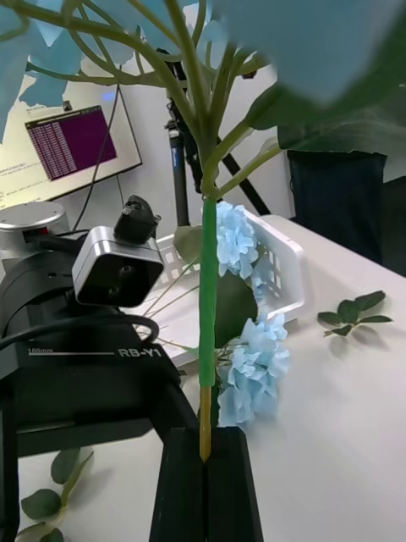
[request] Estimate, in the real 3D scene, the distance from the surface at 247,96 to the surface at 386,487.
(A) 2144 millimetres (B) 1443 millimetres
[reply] (A) 2144 millimetres
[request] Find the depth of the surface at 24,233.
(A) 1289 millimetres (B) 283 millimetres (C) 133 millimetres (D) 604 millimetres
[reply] (B) 283 millimetres
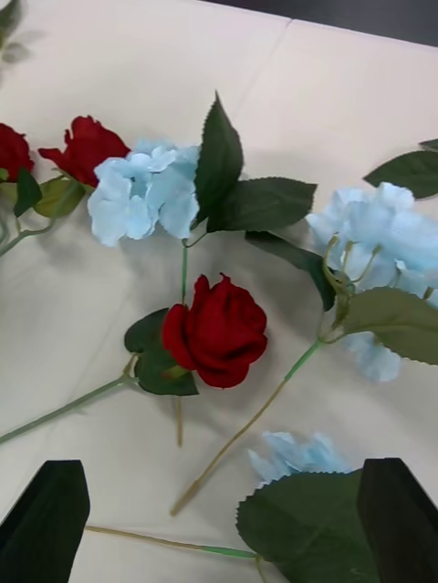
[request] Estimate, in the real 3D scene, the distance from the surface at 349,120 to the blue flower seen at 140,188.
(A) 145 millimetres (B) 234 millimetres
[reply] (B) 234 millimetres
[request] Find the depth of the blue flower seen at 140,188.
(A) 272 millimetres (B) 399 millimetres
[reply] (A) 272 millimetres
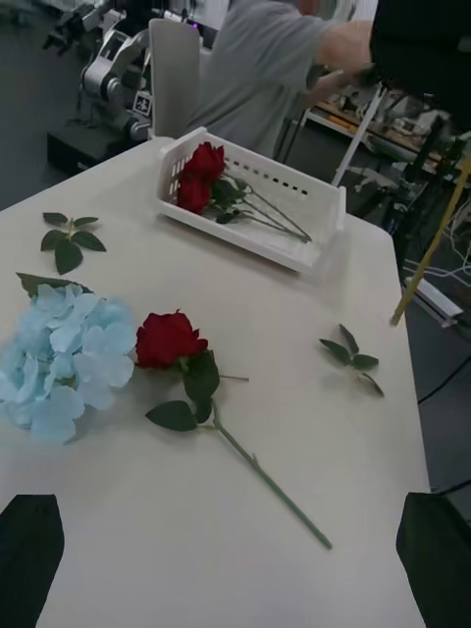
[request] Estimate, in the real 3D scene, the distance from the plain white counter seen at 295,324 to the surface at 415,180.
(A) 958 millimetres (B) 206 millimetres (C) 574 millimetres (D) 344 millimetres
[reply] (A) 958 millimetres
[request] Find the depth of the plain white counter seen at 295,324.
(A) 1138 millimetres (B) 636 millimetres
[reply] (B) 636 millimetres
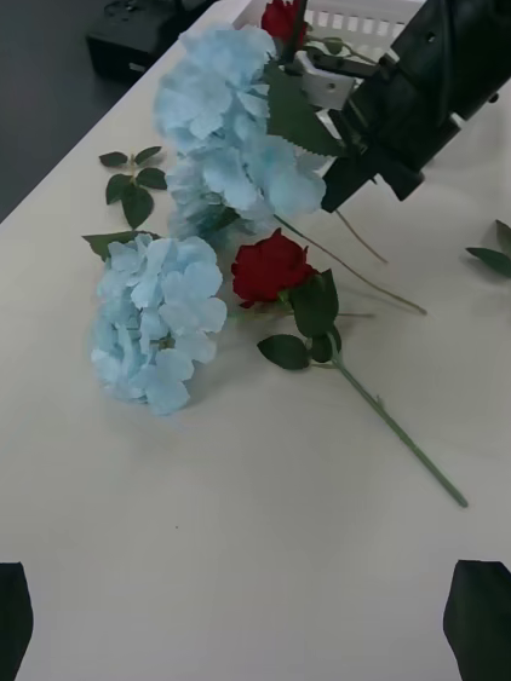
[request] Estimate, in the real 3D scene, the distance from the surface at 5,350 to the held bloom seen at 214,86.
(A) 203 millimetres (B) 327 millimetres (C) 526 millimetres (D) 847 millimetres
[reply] (B) 327 millimetres
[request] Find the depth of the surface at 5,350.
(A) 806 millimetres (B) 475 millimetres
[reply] (B) 475 millimetres
